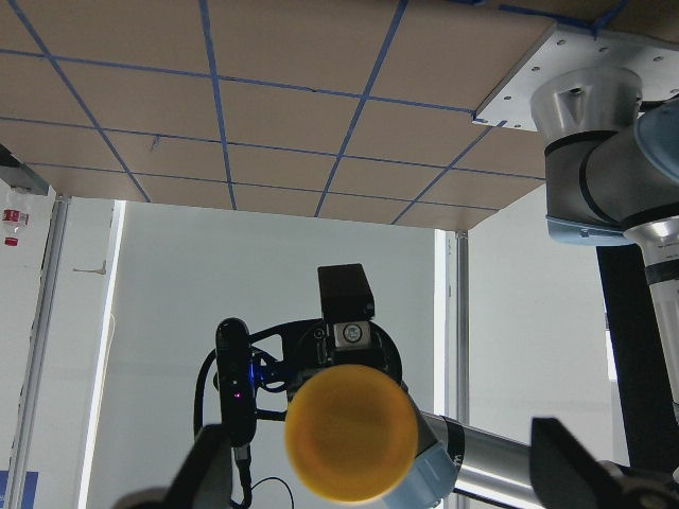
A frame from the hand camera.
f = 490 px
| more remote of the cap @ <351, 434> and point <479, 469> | point <479, 469> |
